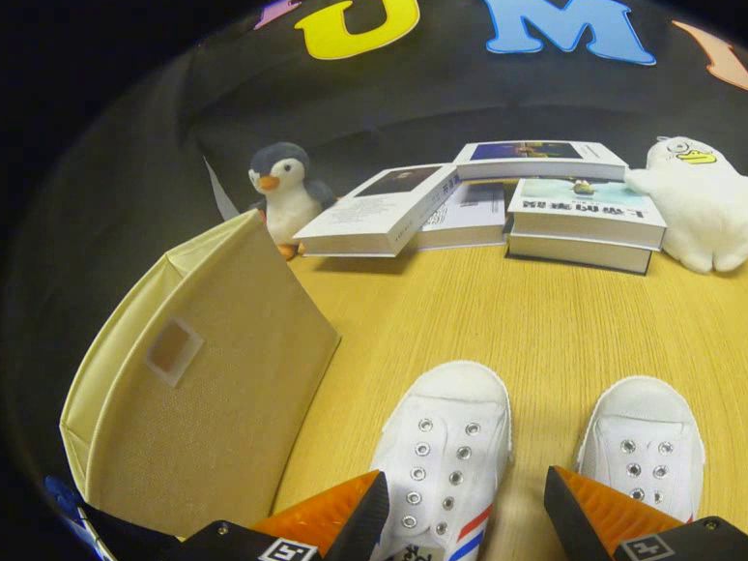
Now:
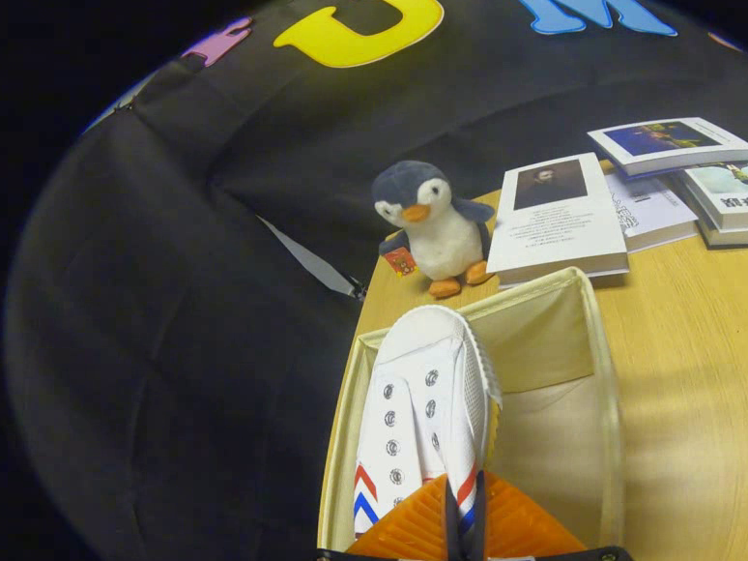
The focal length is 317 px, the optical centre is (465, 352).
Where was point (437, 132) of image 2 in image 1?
[361, 127]
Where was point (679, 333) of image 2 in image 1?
[412, 321]
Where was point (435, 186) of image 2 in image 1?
[289, 164]
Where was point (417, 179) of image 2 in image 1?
[279, 156]
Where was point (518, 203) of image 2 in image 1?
[361, 193]
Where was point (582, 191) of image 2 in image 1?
[410, 188]
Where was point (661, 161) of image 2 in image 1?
[497, 166]
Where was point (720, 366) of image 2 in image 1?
[434, 359]
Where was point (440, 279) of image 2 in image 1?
[279, 247]
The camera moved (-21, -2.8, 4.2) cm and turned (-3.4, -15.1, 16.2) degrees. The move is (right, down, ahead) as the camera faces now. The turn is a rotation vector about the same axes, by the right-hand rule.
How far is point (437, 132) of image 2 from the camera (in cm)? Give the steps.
In image 1: (361, 127)
Lens distortion: too large to triangulate
Depth: about 52.9 cm
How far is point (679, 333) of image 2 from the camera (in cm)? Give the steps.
In image 1: (412, 321)
Lens distortion: too large to triangulate
Depth: about 28.4 cm
